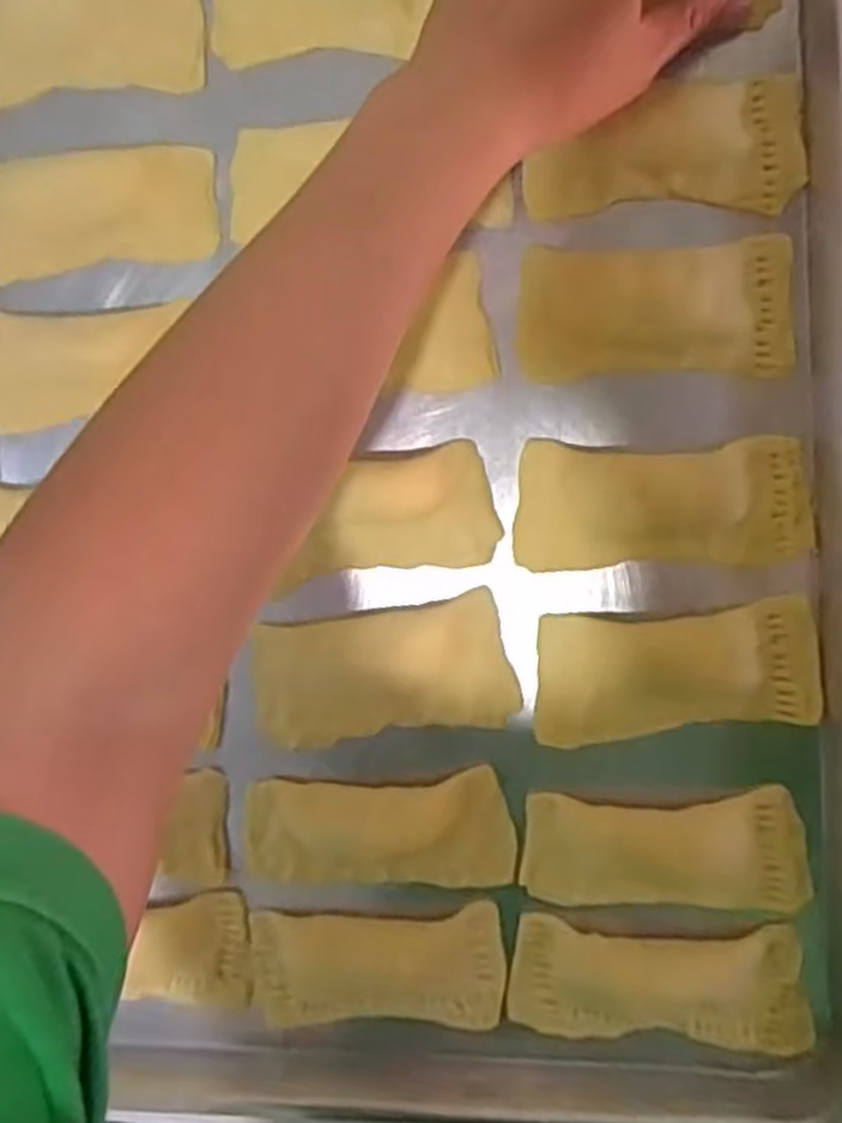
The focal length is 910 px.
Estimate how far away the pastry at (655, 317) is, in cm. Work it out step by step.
Edge pixels: (519, 312), (793, 305)
Real span ≈ 11.3 cm
Apparent span = √((793 − 519)² + (312 − 305)²) = 274 px
Depth = focal length × real span ÷ apparent span = 910 × 11.3 ÷ 274 = 37.5 cm
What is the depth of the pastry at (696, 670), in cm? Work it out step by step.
Edge pixels: (538, 684), (821, 659)
Real span ≈ 11.9 cm
Apparent span = √((821 − 538)² + (684 − 659)²) = 284 px
Depth = focal length × real span ÷ apparent span = 910 × 11.9 ÷ 284 = 38.1 cm
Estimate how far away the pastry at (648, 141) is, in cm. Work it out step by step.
Edge pixels: (521, 175), (807, 157)
Real span ≈ 11.7 cm
Apparent span = √((807 − 521)² + (175 − 157)²) = 287 px
Depth = focal length × real span ÷ apparent span = 910 × 11.7 ÷ 287 = 37.1 cm
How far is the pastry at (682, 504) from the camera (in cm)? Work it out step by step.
Edge pixels: (518, 506), (812, 502)
Real span ≈ 12.2 cm
Apparent span = √((812 − 518)² + (506 − 502)²) = 294 px
Depth = focal length × real span ÷ apparent span = 910 × 12.2 ÷ 294 = 37.8 cm
